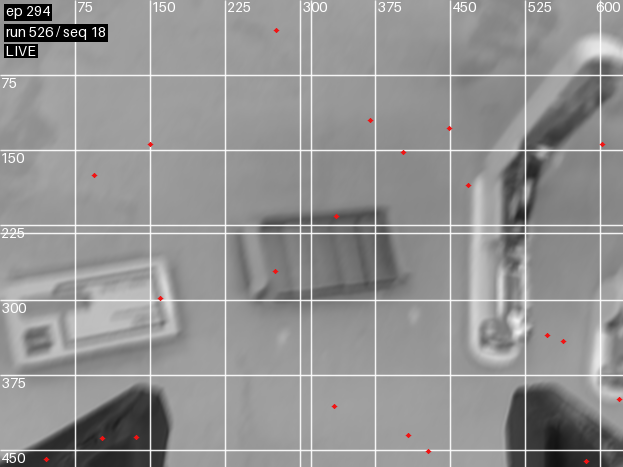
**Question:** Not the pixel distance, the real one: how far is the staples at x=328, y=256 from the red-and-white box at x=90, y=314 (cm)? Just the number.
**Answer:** 11.6

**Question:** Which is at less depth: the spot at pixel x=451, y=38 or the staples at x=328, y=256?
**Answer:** staples at x=328, y=256

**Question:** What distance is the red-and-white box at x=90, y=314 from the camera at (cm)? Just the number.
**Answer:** 35.5

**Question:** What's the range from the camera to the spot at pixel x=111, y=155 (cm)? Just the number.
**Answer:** 39.3

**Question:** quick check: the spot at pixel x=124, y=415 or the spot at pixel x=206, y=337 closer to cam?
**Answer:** spot at pixel x=124, y=415

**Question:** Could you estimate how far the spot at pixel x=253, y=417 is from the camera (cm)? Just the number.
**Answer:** 37.9

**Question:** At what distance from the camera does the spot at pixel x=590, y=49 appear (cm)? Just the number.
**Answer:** 35.1

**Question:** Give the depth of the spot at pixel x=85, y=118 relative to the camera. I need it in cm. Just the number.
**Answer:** 39.4

